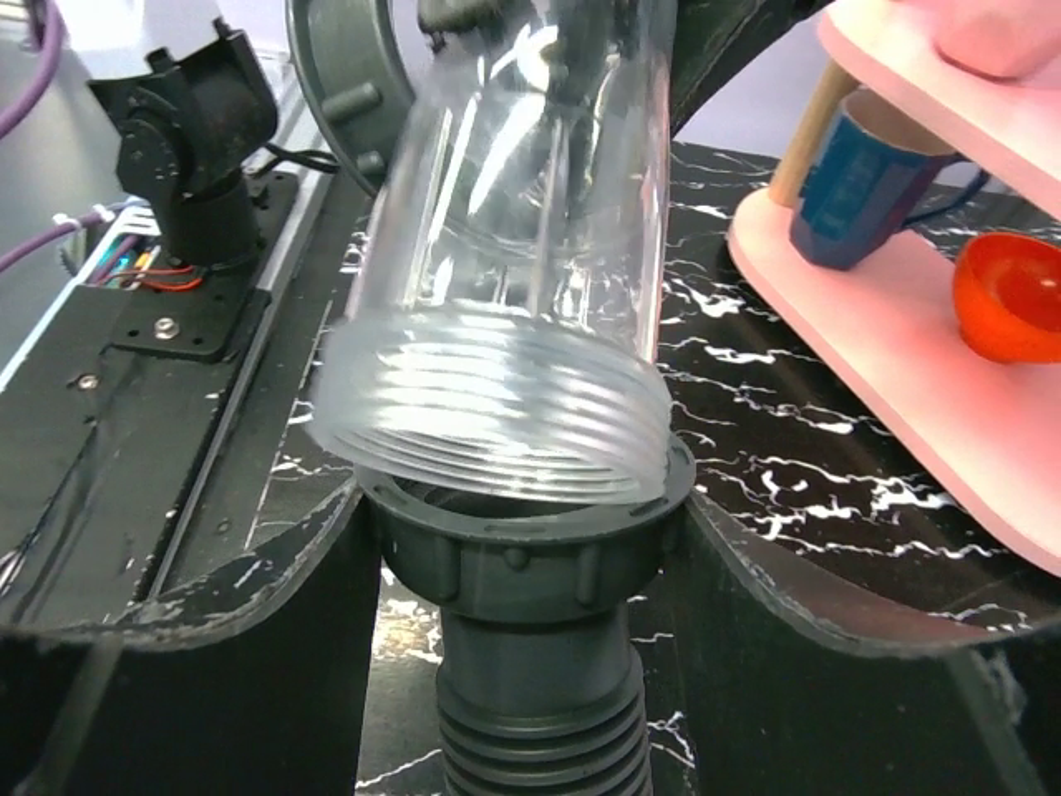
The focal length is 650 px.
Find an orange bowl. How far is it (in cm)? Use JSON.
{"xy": [1012, 299], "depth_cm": 46.9}
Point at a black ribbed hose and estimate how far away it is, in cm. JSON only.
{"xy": [534, 748], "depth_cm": 12.1}
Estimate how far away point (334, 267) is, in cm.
48.6
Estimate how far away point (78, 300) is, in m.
0.423
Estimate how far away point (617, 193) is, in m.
0.102
